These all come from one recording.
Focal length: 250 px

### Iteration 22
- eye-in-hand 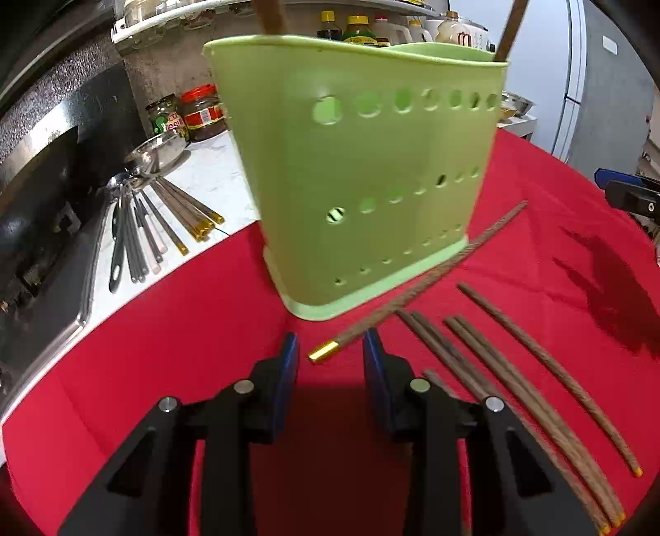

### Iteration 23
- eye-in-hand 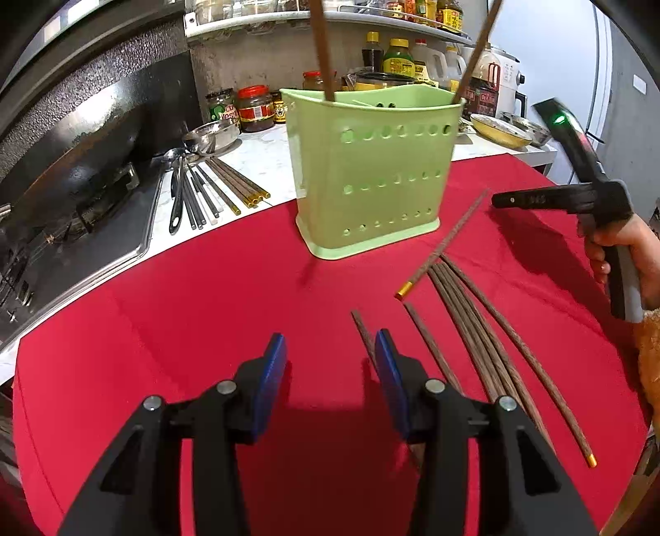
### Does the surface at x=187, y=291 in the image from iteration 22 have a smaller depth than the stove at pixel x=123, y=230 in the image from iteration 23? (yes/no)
yes

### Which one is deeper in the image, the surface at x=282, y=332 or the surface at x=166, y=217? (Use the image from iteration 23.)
the surface at x=166, y=217

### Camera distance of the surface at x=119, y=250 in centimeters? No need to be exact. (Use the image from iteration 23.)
24 centimetres

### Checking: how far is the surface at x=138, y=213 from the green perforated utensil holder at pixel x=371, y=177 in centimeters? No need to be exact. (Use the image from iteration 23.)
34 centimetres

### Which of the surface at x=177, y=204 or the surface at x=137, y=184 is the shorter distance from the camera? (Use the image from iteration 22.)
the surface at x=177, y=204

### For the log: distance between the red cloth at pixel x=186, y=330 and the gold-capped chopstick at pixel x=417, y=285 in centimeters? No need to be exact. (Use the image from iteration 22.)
15 centimetres

